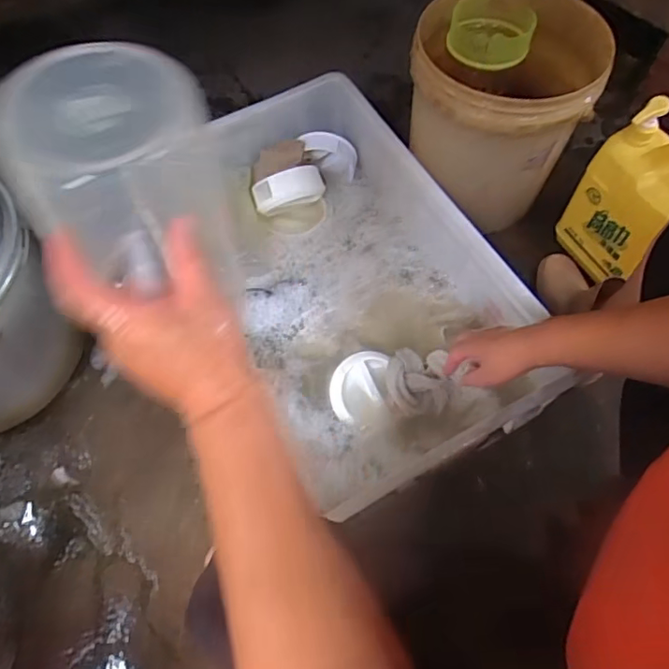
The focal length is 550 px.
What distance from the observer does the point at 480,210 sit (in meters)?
0.968

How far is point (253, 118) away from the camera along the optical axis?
96.2cm

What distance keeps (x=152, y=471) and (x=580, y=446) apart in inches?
26.89

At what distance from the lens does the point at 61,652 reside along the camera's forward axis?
0.757m

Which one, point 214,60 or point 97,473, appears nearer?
point 97,473

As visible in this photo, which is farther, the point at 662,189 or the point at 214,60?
the point at 214,60

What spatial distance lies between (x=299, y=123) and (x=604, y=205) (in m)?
0.535

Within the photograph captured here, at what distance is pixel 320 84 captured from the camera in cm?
97.3

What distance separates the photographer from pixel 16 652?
0.751 metres

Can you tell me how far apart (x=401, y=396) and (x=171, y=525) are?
0.398m

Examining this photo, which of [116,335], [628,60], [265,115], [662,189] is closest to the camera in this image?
[116,335]

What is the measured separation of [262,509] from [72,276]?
0.171 m

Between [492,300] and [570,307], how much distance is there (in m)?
0.164

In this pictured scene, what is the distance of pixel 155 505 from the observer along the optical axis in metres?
0.840

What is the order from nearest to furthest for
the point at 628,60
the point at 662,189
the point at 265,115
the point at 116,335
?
the point at 116,335
the point at 662,189
the point at 265,115
the point at 628,60

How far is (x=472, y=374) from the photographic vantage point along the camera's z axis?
0.667m

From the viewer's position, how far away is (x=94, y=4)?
0.868 m

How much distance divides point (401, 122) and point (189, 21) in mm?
500

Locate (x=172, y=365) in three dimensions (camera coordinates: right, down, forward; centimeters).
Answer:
(-9.5, 1.8, 31.7)

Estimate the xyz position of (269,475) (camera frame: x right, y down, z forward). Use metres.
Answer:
(-0.038, 0.081, 0.317)

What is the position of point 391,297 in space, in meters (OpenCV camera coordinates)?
(0.097, -0.064, 0.929)

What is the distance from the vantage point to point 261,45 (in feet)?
3.884
